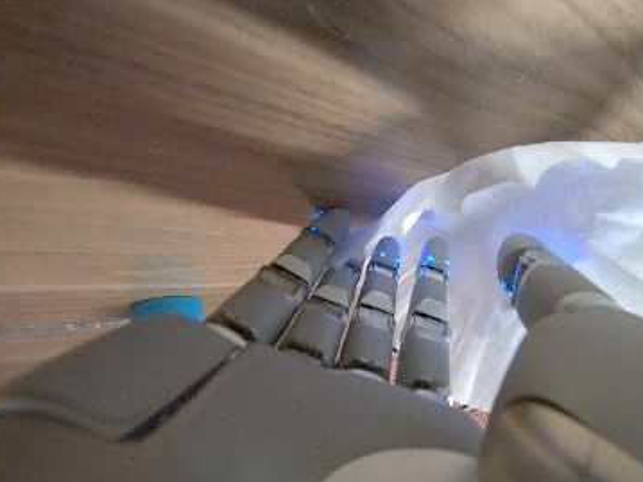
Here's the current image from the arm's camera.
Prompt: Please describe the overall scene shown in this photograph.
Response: A grey robotic hand with several jointed fingers reaches across a wood-grained surface, and small blue lights glow near its fingertips. A thin, white, wrinkled material lies beneath and beside the fingers on the right. A small, rounded object is partly visible behind the hand on the left.

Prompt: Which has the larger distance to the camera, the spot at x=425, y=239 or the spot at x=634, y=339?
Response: The spot at x=425, y=239 sits farther back.

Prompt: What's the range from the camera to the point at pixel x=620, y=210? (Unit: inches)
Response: Roughly 5.5 in from the viewpoint.

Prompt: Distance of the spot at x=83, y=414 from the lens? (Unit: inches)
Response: Its depth is about 2.4 in.

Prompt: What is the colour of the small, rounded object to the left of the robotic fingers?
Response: The object is teal blue.

